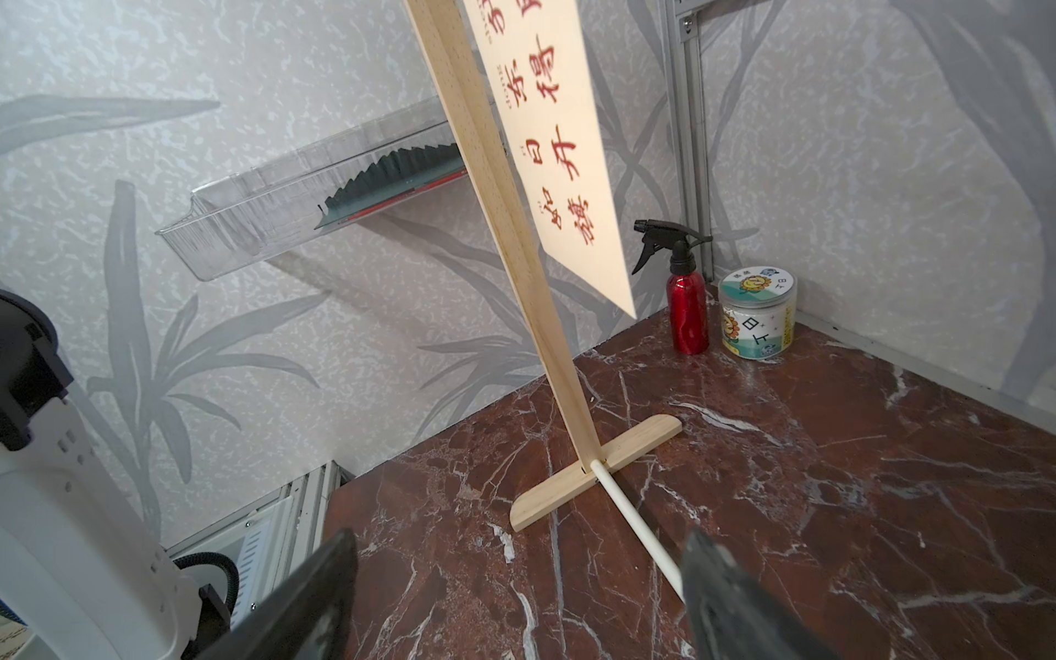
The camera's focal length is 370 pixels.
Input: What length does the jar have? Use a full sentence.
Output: Judging from the image, the jar is about 113 mm long.
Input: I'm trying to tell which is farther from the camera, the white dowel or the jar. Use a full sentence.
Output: Between the white dowel and the jar, the one lying at greater depth is the jar.
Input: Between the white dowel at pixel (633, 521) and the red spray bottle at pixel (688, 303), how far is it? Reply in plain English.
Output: Straight-line distance, the red spray bottle to the white dowel: 272 mm.
